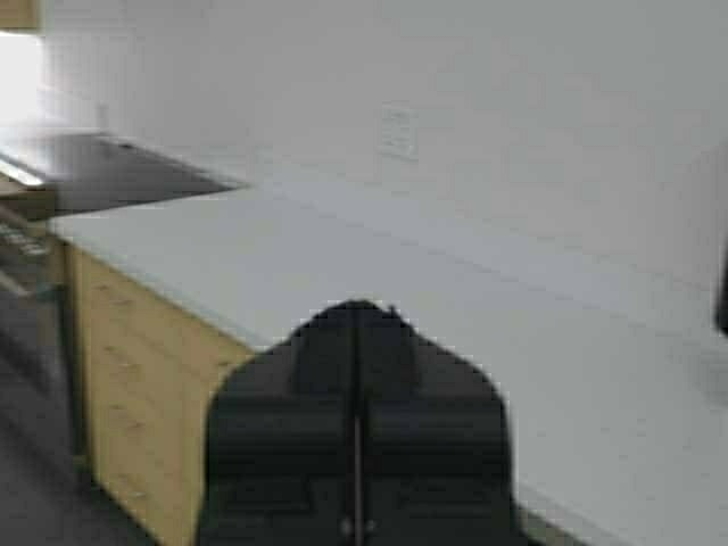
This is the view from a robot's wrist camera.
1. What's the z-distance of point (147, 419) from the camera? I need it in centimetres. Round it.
160 centimetres
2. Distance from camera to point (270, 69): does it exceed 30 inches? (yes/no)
yes
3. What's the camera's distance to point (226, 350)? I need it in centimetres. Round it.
130 centimetres
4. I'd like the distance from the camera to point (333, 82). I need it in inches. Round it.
65 inches
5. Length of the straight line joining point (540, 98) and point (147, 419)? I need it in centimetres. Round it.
102 centimetres
